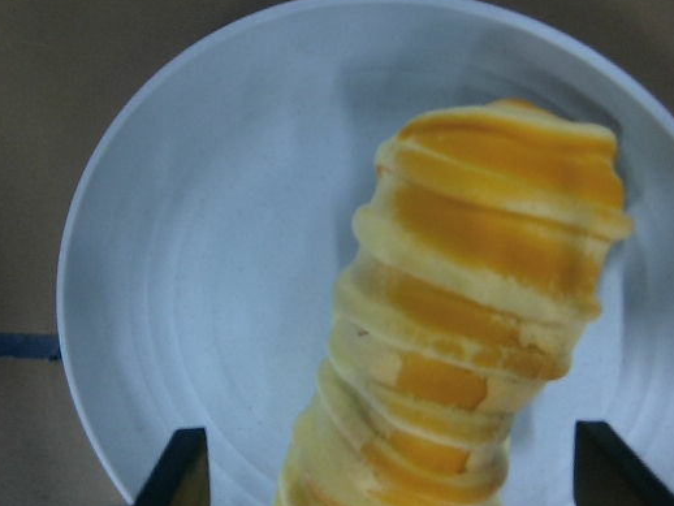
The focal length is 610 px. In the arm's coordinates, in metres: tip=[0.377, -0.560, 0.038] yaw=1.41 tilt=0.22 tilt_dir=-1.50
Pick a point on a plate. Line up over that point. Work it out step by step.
Plate: at (207, 239)
Going straight down, the gripper lands at: (386, 437)
Offset right in the picture ≈ -0.065 m
Offset up in the picture ≈ 0.045 m
Picture right, in the arm's axes = (cos(yaw), sin(yaw)) = (cos(1.41), sin(1.41)) = (0.160, 0.987)
Picture up, in the arm's axes = (-sin(yaw), cos(yaw)) = (-0.987, 0.160)
Move = offset right × picture right + offset up × picture up = -0.065 × (0.160, 0.987) + 0.045 × (-0.987, 0.160) = (-0.055, -0.057) m
Target = tip + move = (0.377, -0.560) + (-0.055, -0.057) = (0.322, -0.617) m
Length of the move = √((-0.055)² + (-0.057)²) = 0.079 m
Lined up already (within 0.02 m)? 0.079 ≥ 0.02, so no
